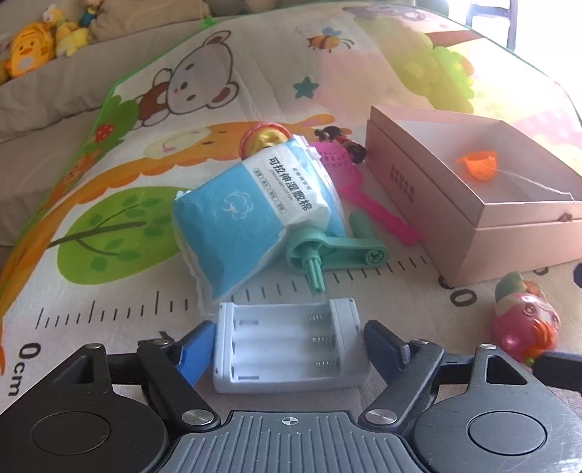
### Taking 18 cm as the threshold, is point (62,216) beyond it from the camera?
yes

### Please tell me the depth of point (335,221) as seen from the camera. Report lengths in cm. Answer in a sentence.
Point (335,221) lies at roughly 20.3 cm from the camera.

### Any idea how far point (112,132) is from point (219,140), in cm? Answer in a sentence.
The Euclidean distance from point (112,132) to point (219,140) measures 37.4 cm.

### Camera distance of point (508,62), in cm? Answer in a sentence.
Measured from the camera, point (508,62) is 41.8 cm away.

